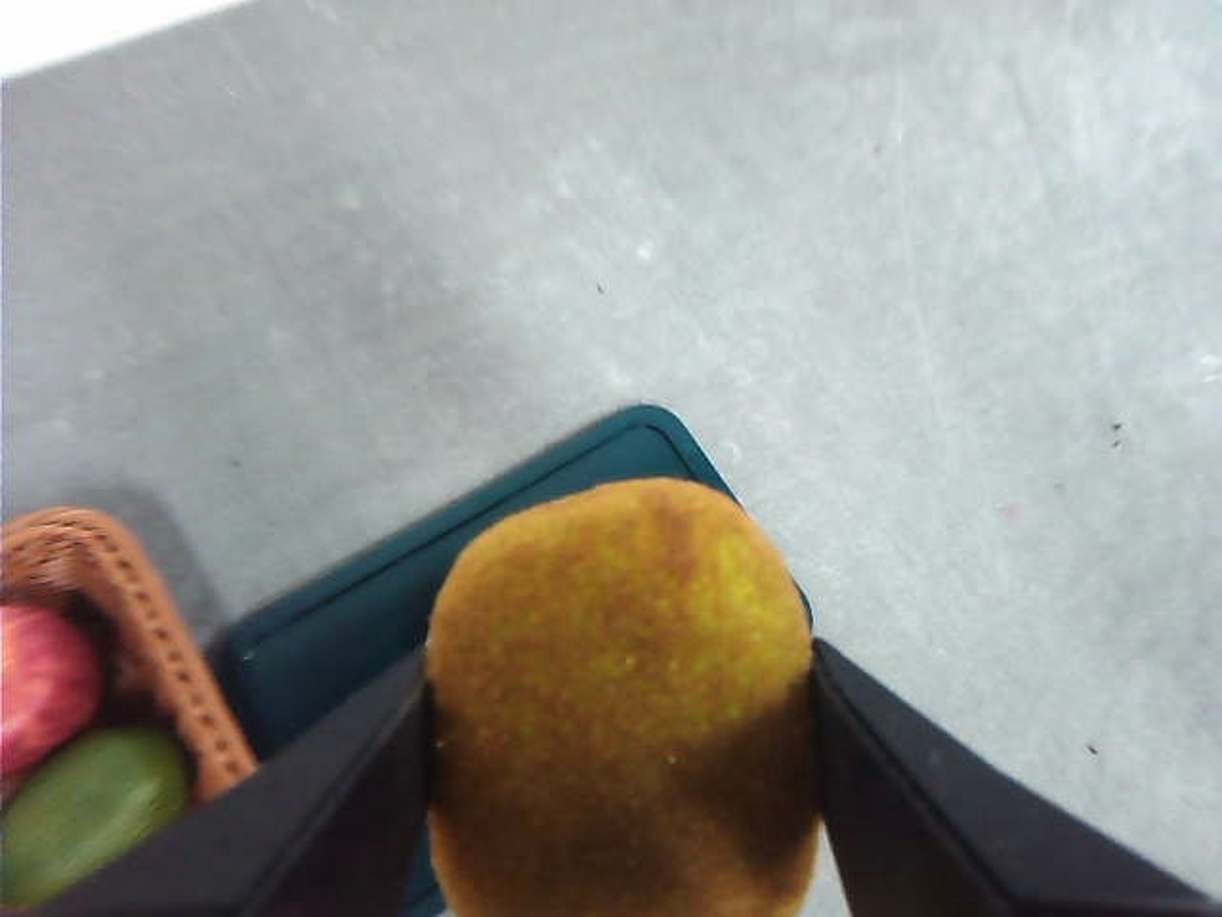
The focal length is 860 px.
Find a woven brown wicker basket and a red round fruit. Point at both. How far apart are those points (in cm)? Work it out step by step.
Woven brown wicker basket: at (62, 553), depth ≈ 36.6 cm
Red round fruit: at (48, 660), depth ≈ 33.8 cm
Offset across the image ≈ 4.1 cm
Depth offset = 36.6 − 33.8 = 2.8 cm
Total distance = √(offset across the image² + depth offset²) = √(4.1² + 2.8²) = 5.0 cm
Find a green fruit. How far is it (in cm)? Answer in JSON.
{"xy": [117, 784], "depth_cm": 33.8}
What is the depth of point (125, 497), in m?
0.438
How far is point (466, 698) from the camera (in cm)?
10.5
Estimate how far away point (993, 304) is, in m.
0.559
